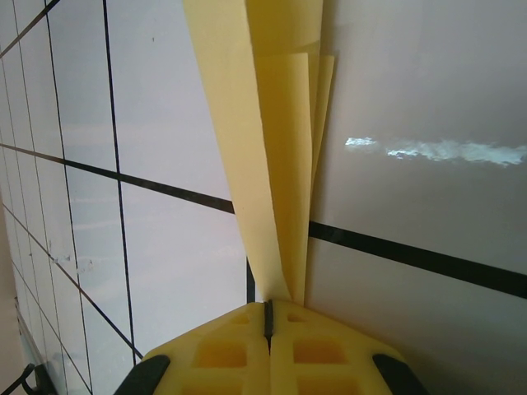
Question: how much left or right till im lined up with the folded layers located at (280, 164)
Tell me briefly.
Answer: Something like 2 mm to the right.

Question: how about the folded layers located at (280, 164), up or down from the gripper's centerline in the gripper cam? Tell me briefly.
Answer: The answer is up.

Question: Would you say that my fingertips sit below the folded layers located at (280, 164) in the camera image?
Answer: Yes.

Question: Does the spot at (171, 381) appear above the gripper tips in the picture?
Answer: No.

